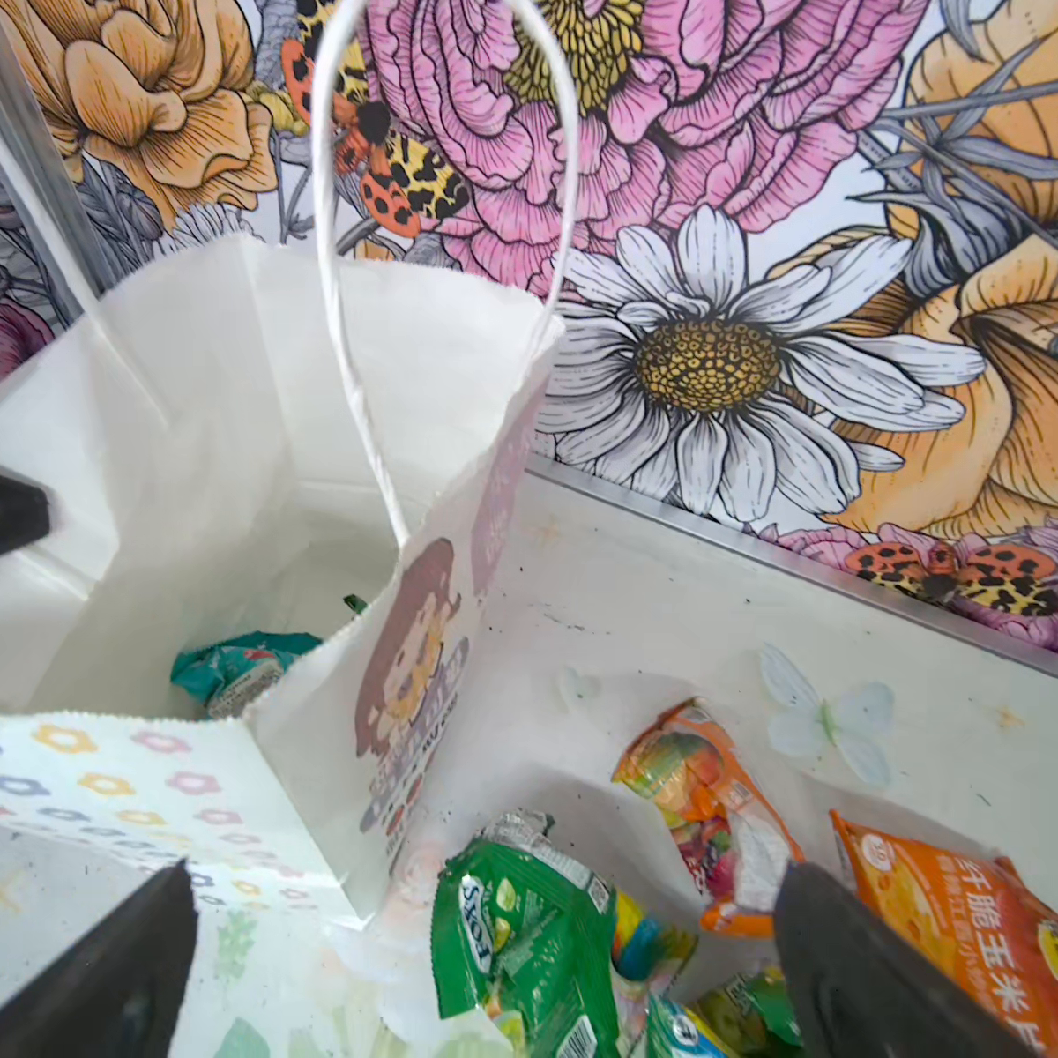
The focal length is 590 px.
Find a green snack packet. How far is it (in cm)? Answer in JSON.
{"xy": [523, 912], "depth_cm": 30.4}
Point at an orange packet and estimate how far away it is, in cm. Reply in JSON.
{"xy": [964, 909], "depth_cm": 34.5}
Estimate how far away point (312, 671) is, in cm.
14.9
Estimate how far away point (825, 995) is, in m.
0.081
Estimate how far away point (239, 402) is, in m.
0.280
